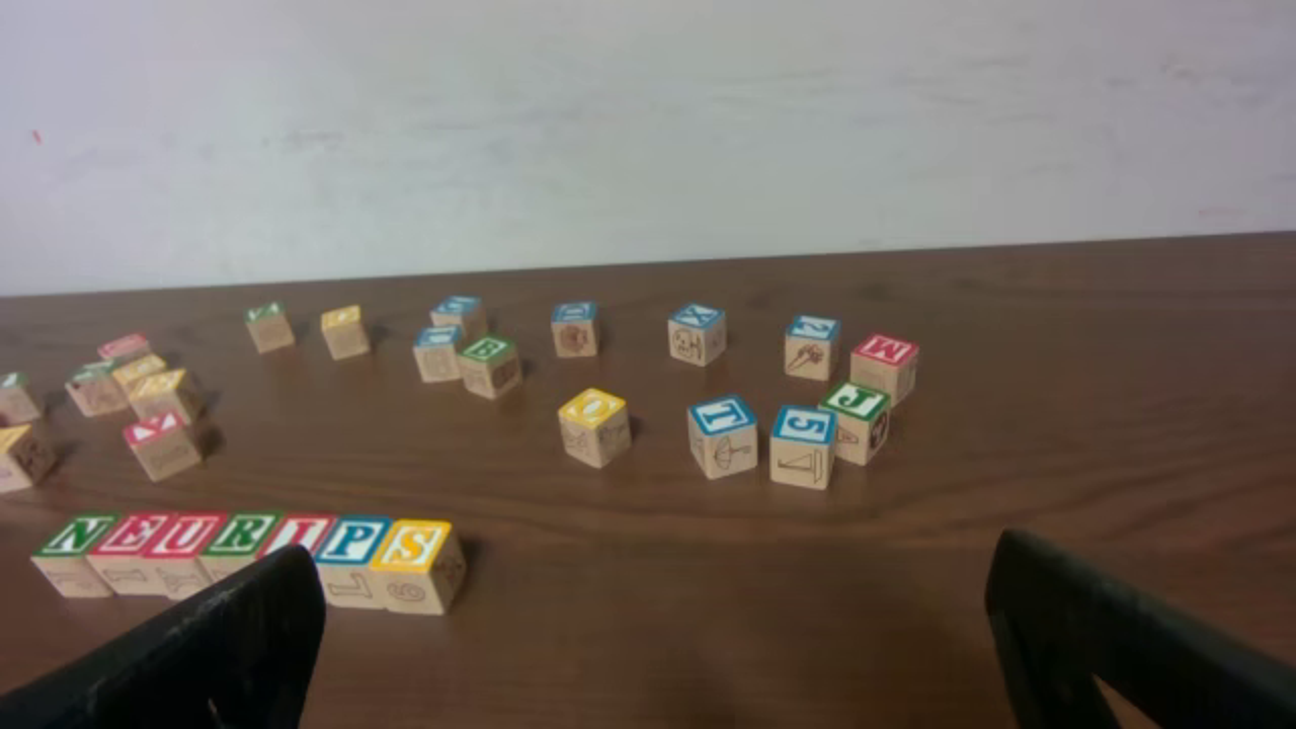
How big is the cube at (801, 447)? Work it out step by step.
Actual size ~ 4.2 cm
Edges: (795, 485), (808, 407)
Apparent size = sqrt((808 - 795)**2 + (485 - 407)**2) = 79 px
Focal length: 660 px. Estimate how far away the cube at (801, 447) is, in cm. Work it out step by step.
Depth = focal length * actual size / apparent size = 660 * 4.2 / 79 = 35.1 cm
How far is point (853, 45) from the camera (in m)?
0.520
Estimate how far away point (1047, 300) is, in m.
0.494
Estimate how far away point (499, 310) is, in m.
0.574
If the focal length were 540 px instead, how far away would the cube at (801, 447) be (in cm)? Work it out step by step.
Depth = focal length * actual size / apparent size = 540 * 4.2 / 79 = 28.7 cm
